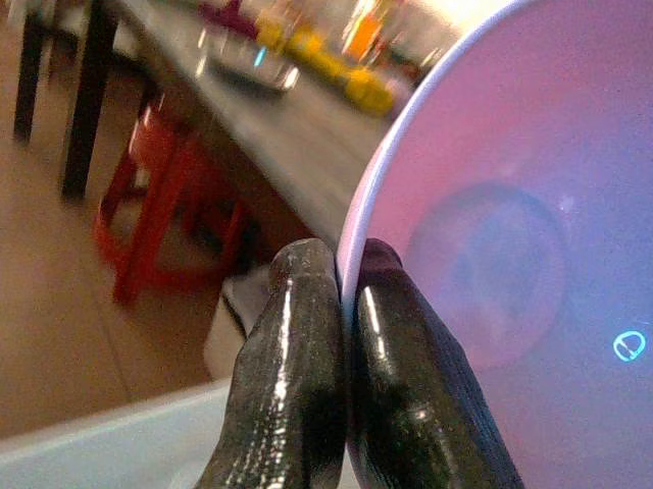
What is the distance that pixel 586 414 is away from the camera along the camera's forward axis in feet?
0.456

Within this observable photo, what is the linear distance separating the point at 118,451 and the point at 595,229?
7.40 inches

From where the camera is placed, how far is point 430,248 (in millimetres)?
127

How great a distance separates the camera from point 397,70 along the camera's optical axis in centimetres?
84.8

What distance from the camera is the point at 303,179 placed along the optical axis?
1.330 ft

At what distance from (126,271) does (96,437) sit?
36.55 inches

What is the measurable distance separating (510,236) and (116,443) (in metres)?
0.162

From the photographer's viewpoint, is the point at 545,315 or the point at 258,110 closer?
the point at 545,315

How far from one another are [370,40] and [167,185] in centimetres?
54.1

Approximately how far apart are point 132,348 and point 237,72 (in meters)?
0.692

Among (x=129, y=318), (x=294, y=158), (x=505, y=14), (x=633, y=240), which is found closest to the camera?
(x=505, y=14)

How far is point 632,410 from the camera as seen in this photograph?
13.7 centimetres

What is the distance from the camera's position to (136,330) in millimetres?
981

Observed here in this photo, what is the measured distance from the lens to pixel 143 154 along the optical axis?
2.918 ft

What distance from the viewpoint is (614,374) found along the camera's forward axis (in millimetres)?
140

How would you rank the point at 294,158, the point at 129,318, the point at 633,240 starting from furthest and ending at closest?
the point at 129,318
the point at 294,158
the point at 633,240

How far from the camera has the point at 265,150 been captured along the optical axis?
0.421 meters

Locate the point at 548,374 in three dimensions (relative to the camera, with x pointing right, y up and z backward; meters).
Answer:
(0.076, -0.047, -0.142)

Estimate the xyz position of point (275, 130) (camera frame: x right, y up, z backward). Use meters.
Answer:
(-0.059, 0.123, -0.471)

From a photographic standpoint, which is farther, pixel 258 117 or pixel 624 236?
pixel 258 117

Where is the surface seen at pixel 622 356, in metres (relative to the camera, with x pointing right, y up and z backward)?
(0.100, -0.040, -0.140)

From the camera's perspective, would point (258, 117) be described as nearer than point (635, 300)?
No

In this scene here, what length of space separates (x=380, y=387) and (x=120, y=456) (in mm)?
140
